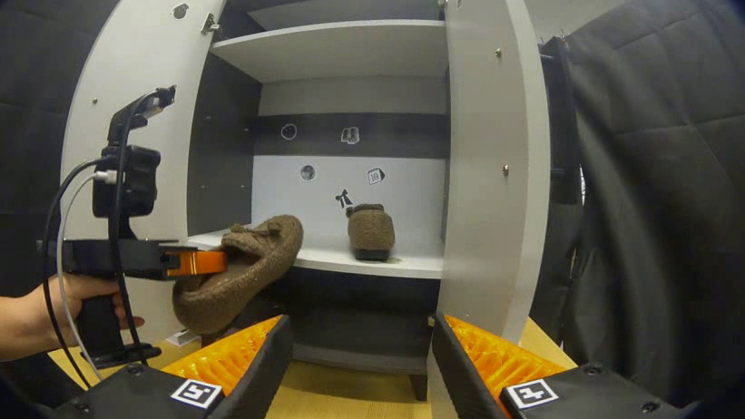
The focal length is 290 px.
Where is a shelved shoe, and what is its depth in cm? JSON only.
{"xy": [369, 231], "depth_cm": 44.6}
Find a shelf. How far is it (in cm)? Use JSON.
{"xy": [328, 257], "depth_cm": 44.2}
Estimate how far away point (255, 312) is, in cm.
54.2
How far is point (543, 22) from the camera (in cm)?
89.6
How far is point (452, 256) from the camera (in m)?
0.338
